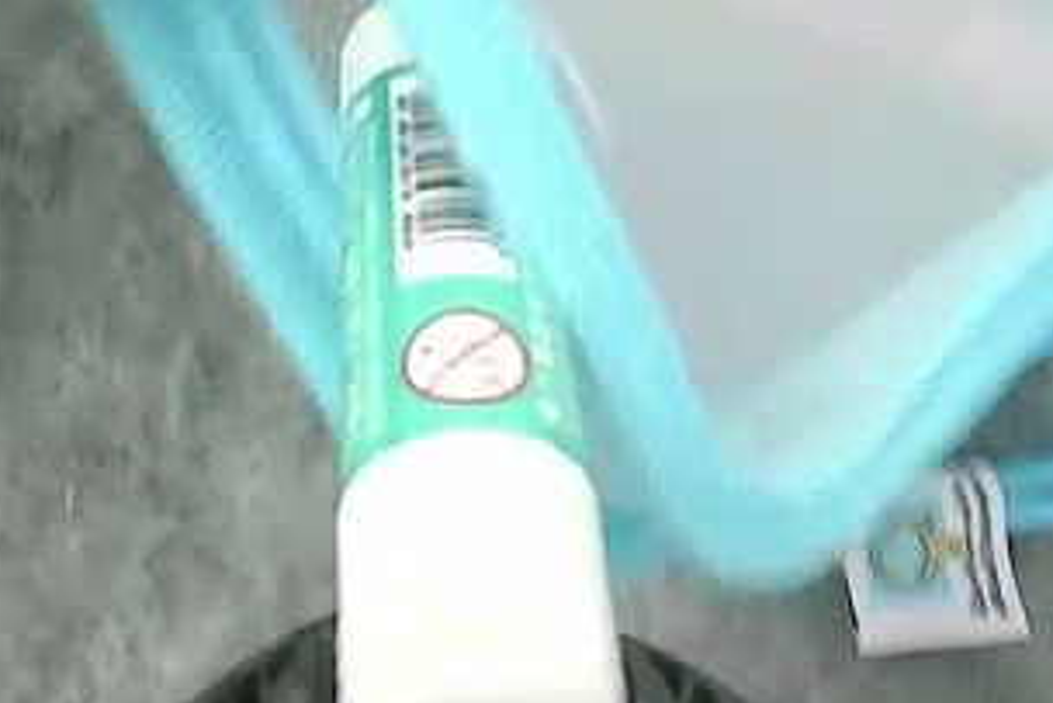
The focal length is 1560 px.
need width of the small zip tag
Answer: About 2.8 centimetres.
Depth reading at the small zip tag?
Answer: About 26.1 centimetres.
